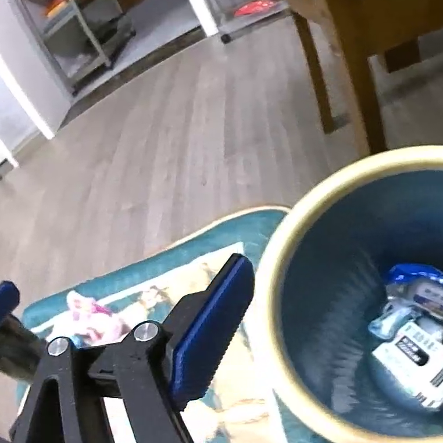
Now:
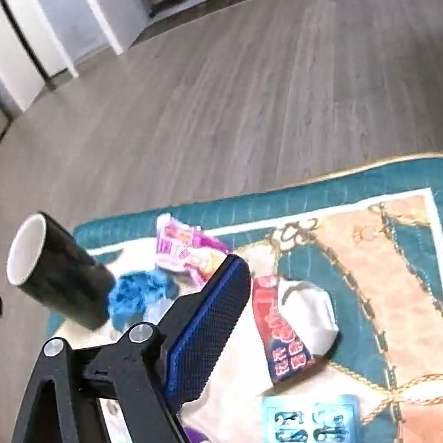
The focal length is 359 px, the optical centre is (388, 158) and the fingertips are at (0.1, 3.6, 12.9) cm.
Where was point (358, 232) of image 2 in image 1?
[193, 286]
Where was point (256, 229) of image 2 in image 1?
[130, 294]
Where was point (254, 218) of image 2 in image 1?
[129, 285]
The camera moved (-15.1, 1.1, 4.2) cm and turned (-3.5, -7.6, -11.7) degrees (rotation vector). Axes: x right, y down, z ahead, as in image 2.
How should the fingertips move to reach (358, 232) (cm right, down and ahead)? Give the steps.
In image 1: (193, 286)
Lens distortion: too large to triangulate
Depth ≈ 29.9 cm
Right of the camera = (x − centre x) × depth ÷ focal length = (358 − 388) × 29.9 ÷ 359 = -2.5 cm
Down from the camera = (y − centre y) × depth ÷ focal length = (232 − 158) × 29.9 ÷ 359 = 6.2 cm
From the fingertips = (right, down, depth) − fingertips = (-2.5, 6.2, 29.9) − (0.1, 3.6, 12.9) = (-2.6, 2.6, 17.0) cm
Between the fingers? no
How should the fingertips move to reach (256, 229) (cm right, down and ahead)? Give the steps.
In image 1: (130, 294)
Lens distortion: too large to triangulate
Depth ≈ 31.7 cm
Right of the camera ≈ -12.4 cm
Down from the camera ≈ 6.6 cm
From the fingertips = (right, down, depth) − fingertips = (-12.4, 6.6, 31.7) − (0.1, 3.6, 12.9) = (-12.5, 3.0, 18.8) cm
Between the fingers? no
